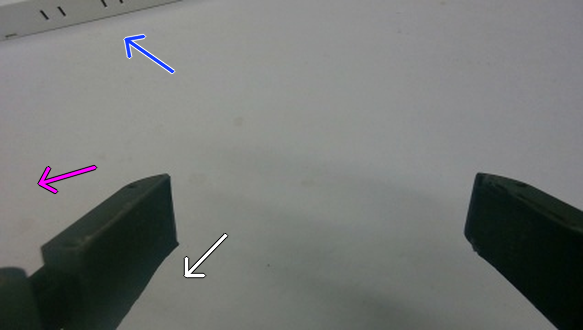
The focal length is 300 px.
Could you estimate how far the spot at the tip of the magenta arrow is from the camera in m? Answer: About 0.162 metres from the camera.
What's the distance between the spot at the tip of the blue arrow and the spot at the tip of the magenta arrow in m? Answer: The distance is about 0.125 metres.
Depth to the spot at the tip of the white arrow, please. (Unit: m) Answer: Somewhere near 0.133 metres.
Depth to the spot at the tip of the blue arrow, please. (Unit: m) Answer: 0.227 metres from the camera.
